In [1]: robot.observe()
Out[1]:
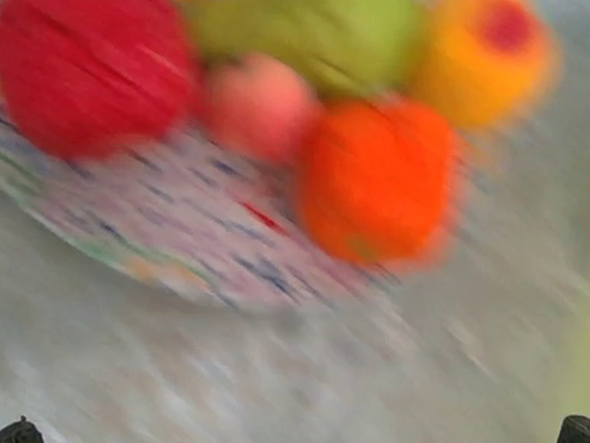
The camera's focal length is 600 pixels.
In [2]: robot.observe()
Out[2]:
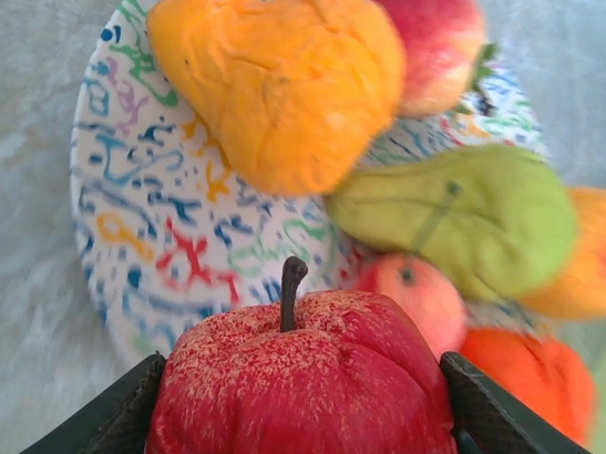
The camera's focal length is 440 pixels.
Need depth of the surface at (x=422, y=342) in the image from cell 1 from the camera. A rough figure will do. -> 249mm
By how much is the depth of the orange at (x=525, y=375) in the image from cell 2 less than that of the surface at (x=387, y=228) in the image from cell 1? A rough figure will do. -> 53mm
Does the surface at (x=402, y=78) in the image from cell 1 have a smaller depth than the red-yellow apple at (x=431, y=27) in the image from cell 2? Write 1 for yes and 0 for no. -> 0
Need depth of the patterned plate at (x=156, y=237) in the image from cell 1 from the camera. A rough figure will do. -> 218mm
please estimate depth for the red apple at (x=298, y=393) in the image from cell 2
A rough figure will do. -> 69mm
